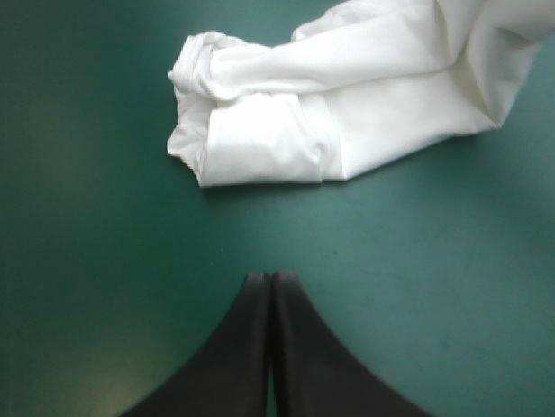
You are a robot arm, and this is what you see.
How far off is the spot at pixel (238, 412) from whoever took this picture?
~2.4 inches.
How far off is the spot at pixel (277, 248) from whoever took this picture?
~13.8 inches.
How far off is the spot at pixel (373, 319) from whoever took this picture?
~13.1 inches.
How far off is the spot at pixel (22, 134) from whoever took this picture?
~15.3 inches.
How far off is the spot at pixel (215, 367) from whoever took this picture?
~3.0 inches.
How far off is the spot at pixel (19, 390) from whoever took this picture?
~13.4 inches.
